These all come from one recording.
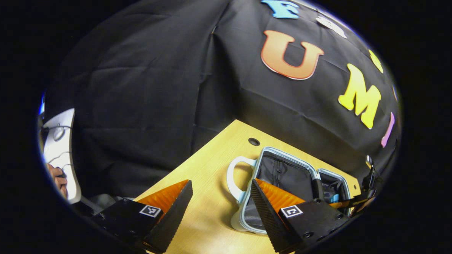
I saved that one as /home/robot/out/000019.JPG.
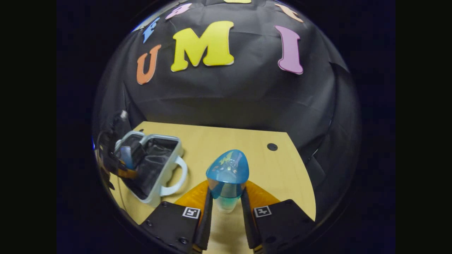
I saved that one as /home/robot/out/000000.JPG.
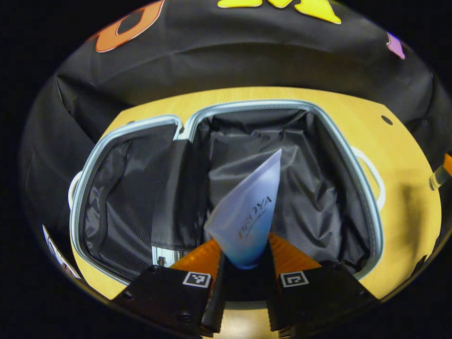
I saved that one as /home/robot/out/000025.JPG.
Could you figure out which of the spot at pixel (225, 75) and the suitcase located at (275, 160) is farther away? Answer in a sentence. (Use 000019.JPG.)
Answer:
Comparing the spot at pixel (225, 75) with the suitcase located at (275, 160), the object at greater depth is the spot at pixel (225, 75).
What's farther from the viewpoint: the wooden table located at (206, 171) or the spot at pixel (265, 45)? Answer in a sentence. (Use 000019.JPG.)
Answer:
Between the wooden table located at (206, 171) and the spot at pixel (265, 45), the more distant from the lens is the spot at pixel (265, 45).
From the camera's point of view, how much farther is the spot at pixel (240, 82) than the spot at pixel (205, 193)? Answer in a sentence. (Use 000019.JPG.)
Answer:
The difference in camera distance, the spot at pixel (240, 82) minus the spot at pixel (205, 193), is 31.7 centimetres.
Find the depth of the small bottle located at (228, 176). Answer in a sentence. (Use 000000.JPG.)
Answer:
The small bottle located at (228, 176) sits 8.5 centimetres from the camera.
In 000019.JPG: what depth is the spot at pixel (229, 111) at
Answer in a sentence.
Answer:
The spot at pixel (229, 111) has a depth from the camera of 60.8 centimetres.
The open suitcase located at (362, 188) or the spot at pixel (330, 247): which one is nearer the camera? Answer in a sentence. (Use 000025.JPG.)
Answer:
Depth-wise, of the open suitcase located at (362, 188) and the spot at pixel (330, 247), the nearer is the open suitcase located at (362, 188).
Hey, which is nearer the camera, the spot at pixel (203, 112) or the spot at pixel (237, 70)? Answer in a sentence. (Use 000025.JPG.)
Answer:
Of the two, the spot at pixel (203, 112) and the spot at pixel (237, 70), the one nearest the camera is the spot at pixel (203, 112).
